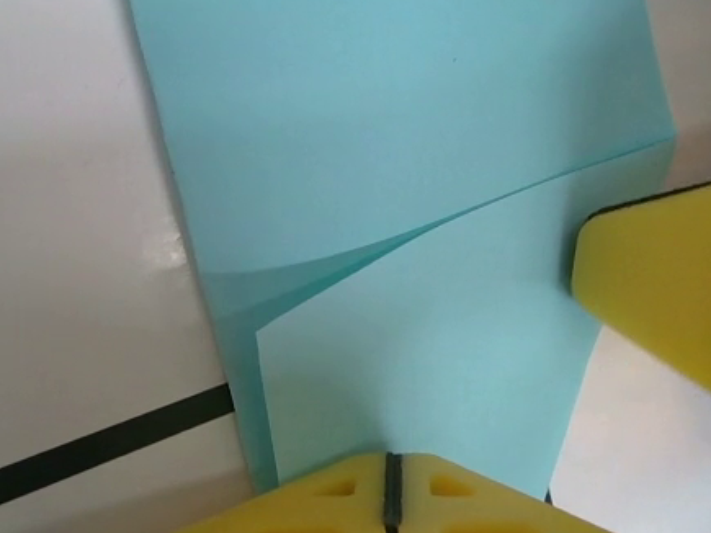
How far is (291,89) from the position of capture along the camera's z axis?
0.09 m

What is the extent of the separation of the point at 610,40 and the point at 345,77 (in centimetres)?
5.7

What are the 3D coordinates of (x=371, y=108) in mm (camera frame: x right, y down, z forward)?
(2, -23, 95)

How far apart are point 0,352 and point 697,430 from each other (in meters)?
0.13

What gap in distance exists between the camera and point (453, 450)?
102mm

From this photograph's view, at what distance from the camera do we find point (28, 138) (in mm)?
75

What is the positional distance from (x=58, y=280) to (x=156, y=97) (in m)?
0.03

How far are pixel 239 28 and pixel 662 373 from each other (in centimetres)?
10.1

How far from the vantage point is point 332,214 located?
0.09m

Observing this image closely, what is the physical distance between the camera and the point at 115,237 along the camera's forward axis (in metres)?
0.08

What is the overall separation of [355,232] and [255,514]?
40mm

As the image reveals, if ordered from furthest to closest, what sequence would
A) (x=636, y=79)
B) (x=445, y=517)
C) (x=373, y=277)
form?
(x=636, y=79)
(x=373, y=277)
(x=445, y=517)

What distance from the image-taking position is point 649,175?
123 mm

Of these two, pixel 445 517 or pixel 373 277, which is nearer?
pixel 445 517

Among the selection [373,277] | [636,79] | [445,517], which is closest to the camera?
[445,517]

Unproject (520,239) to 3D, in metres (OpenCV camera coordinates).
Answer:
(0.028, -0.005, 0.108)

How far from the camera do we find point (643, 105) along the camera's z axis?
4.78 inches

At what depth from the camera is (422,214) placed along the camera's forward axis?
9.9 cm

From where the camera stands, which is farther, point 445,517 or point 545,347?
point 545,347

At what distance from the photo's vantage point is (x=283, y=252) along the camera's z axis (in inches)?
3.50

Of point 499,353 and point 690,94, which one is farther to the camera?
point 690,94

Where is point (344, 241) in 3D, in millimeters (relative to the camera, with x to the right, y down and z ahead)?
(-2, -4, 93)

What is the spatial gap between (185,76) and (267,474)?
0.176 feet
